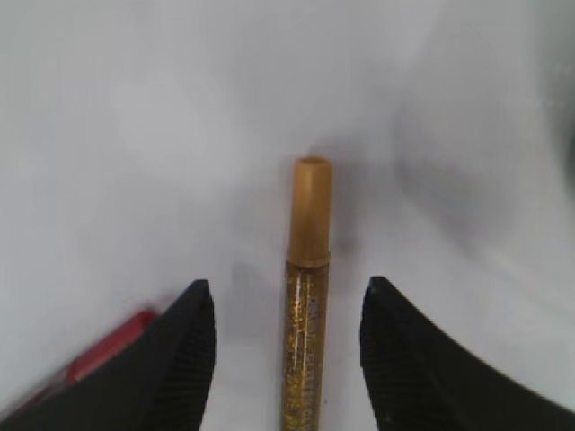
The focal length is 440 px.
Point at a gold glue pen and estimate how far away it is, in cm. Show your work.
Position in the image: (305, 305)
Edge pixels: (285, 293), (327, 295)
Apparent size = √((327 − 285)² + (295 − 293)²) = 42 px
True size ≈ 1.3 cm
Depth = focal length × true size / apparent size = 440 × 1.3 / 42 = 13.6 cm
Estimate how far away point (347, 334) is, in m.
0.16
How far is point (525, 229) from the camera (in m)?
0.14
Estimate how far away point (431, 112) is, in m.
0.14
